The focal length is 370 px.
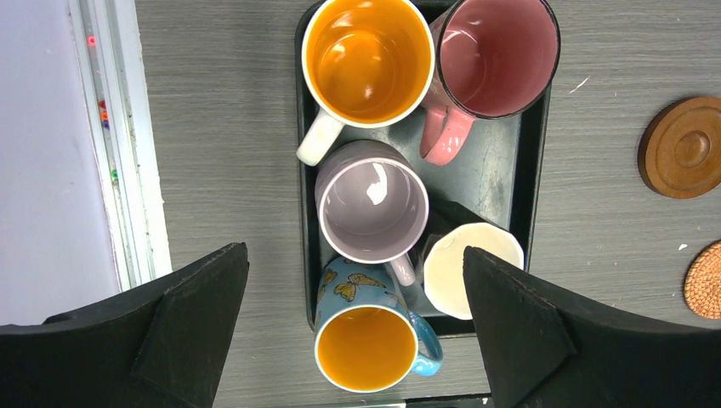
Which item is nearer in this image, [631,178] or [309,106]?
[309,106]

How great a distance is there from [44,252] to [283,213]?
0.221 metres

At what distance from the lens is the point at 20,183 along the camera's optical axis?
31.6cm

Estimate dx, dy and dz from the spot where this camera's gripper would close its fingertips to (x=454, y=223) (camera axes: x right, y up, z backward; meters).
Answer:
(0.078, 0.004, -0.146)

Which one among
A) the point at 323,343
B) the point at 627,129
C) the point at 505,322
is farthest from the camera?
the point at 627,129

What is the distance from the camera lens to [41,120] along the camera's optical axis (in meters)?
0.334

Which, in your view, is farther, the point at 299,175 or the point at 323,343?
the point at 299,175

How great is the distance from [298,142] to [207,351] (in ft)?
0.842

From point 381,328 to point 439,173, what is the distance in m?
0.168

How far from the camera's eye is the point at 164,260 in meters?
0.393

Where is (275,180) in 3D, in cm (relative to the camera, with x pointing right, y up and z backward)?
(-8.6, 2.6, -37.5)

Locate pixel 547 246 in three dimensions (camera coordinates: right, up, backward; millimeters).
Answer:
(215, -45, -419)

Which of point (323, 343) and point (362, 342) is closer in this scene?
point (323, 343)

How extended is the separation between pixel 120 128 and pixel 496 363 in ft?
1.330

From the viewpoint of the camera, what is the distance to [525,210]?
391 mm

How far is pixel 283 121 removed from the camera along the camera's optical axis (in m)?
0.361

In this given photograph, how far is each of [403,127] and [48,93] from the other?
337 mm

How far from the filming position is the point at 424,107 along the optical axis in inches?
13.63

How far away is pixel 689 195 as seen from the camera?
0.406m

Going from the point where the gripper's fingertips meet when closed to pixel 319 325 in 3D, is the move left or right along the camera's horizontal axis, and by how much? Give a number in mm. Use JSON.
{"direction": "left", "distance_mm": 31}

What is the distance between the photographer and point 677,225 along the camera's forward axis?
426 mm

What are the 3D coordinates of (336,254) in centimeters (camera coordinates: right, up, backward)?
(-2.6, -5.2, -40.1)

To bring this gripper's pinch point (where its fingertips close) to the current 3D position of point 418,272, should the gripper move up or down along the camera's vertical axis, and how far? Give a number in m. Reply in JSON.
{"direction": "down", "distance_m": 0.039}

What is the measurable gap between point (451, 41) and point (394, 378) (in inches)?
12.10

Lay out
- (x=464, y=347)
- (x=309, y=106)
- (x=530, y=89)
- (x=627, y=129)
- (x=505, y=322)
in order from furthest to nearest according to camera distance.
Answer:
1. (x=464, y=347)
2. (x=627, y=129)
3. (x=309, y=106)
4. (x=530, y=89)
5. (x=505, y=322)

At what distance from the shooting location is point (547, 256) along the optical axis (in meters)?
0.423

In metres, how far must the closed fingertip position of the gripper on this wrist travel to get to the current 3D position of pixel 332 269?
0.232
